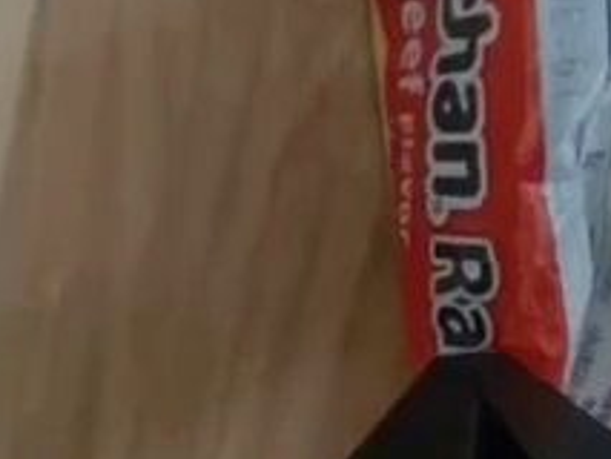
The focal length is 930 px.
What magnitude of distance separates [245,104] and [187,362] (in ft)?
0.104

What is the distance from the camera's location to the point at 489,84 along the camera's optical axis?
0.338ft

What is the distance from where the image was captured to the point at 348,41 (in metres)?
0.117

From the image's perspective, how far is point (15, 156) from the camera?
10.4 cm

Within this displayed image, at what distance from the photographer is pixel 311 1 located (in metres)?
0.115

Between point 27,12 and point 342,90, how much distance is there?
3.8 cm

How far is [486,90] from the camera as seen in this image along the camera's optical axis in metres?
0.103

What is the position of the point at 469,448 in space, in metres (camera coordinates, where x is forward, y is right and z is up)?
(0.079, 0.014, -0.019)

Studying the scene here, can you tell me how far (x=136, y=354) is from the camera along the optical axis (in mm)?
111

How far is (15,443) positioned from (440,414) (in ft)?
0.164

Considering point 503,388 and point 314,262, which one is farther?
point 314,262

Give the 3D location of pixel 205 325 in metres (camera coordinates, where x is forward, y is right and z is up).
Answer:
(0.114, -0.012, -0.012)

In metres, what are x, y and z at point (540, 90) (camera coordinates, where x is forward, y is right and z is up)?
(0.102, 0.026, 0.016)

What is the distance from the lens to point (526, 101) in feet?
0.335

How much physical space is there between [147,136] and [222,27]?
0.051 feet

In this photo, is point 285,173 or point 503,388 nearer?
point 503,388

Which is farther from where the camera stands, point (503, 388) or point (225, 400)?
point (225, 400)

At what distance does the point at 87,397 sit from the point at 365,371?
36 mm

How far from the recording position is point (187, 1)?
10.9 centimetres

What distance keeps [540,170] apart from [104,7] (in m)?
0.052

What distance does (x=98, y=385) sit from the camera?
110 mm
